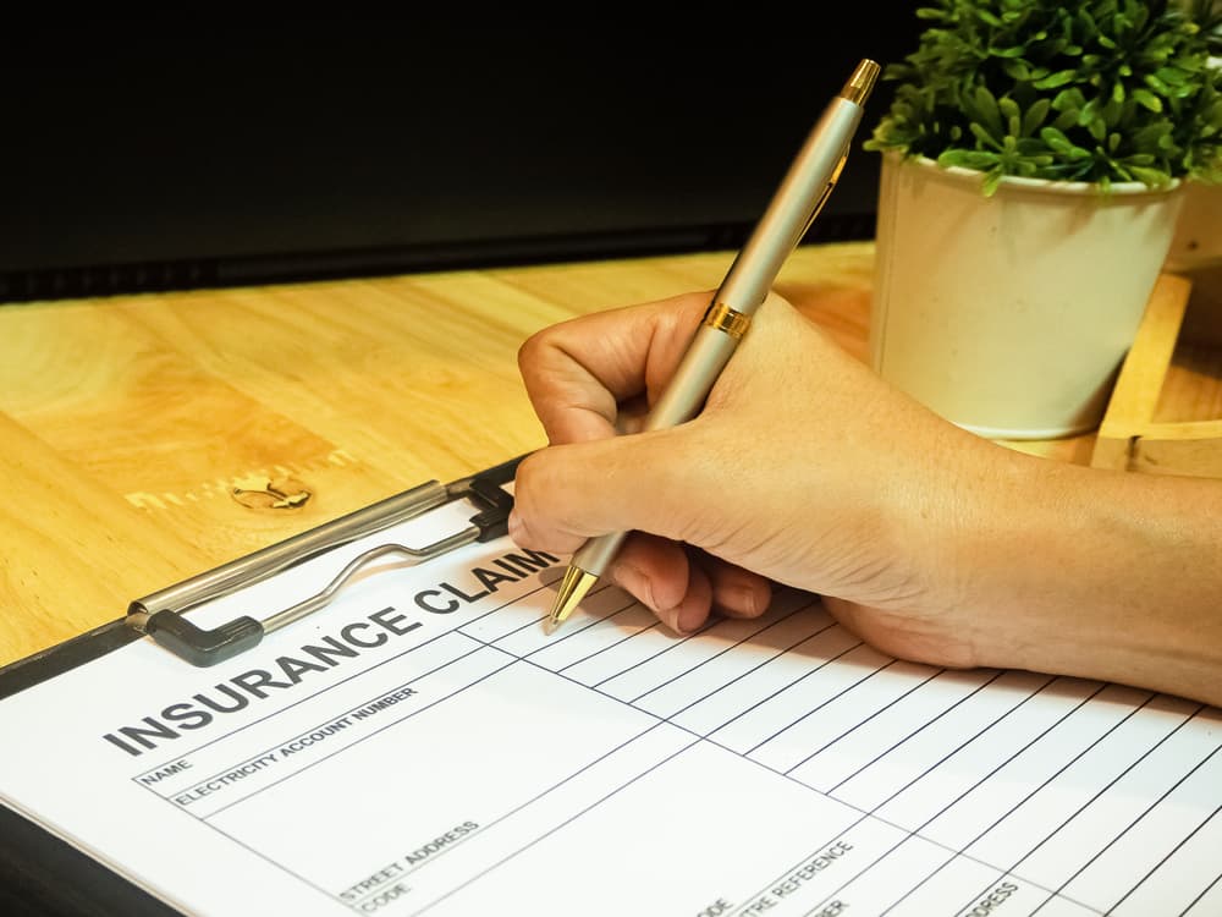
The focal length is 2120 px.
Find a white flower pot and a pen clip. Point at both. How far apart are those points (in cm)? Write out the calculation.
White flower pot: at (1012, 295), depth ≈ 58.5 cm
Pen clip: at (824, 195), depth ≈ 49.3 cm
Difference across the image ≈ 6.3 cm
Depth difference = 58.5 - 49.3 = 9.2 cm
Distance = sqrt(difference across the image^2 + depth difference^2) = sqrt(6.3^2 + 9.2^2) = 11.2 cm
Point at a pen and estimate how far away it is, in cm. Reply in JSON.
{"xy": [739, 295], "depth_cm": 48.6}
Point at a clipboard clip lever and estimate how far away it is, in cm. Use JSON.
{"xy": [306, 548], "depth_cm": 50.1}
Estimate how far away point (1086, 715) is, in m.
0.465
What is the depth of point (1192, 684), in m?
0.470
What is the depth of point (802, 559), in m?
0.471
